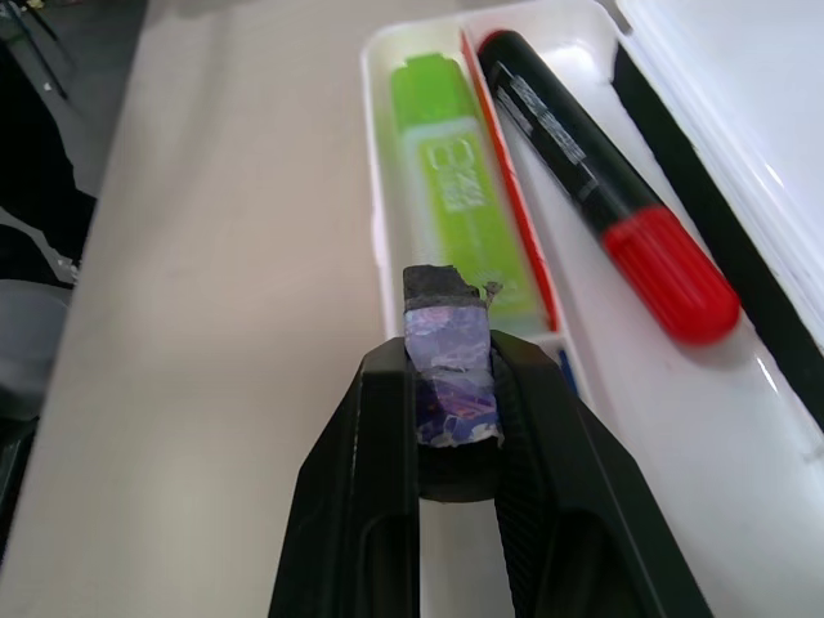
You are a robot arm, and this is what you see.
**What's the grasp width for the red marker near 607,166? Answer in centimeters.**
1.9 centimeters

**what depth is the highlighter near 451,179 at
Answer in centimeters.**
15.2 centimeters

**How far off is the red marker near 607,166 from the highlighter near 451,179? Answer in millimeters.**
45 millimeters

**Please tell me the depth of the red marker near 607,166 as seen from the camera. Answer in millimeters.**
143 millimeters

